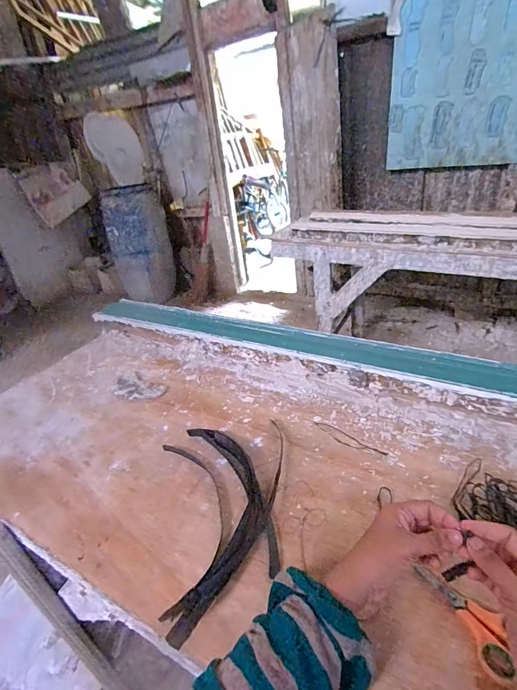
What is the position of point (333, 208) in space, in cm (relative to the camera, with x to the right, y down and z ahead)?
(43.9, -79.5, 214.0)

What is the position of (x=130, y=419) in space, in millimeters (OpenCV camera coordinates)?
(-241, 141, 691)

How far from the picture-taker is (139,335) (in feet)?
3.213

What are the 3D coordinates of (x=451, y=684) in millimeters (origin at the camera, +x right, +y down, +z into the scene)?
(175, 307, 332)

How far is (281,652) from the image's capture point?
324mm

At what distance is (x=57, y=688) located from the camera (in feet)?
3.358

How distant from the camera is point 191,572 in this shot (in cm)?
43.3

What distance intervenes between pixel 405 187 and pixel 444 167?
0.744ft

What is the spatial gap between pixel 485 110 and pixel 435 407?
190.3 centimetres

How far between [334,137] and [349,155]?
0.249m

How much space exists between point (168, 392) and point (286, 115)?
2.190m

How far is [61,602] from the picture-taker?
27.00 inches

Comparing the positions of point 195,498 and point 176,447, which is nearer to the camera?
point 195,498

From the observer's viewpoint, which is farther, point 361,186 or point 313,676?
point 361,186

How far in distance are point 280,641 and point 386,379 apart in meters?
0.459

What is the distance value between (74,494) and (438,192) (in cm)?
235.9

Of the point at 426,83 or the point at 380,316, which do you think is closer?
the point at 426,83

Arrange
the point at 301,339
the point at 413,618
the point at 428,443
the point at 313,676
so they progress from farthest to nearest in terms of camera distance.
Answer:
1. the point at 301,339
2. the point at 428,443
3. the point at 413,618
4. the point at 313,676

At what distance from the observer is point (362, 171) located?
7.409 feet

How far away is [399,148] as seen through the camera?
2.074m

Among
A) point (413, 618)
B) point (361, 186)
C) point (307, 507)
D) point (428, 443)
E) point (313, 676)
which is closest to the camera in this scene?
point (313, 676)

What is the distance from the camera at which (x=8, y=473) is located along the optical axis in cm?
60.9

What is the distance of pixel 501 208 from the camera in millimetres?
2016
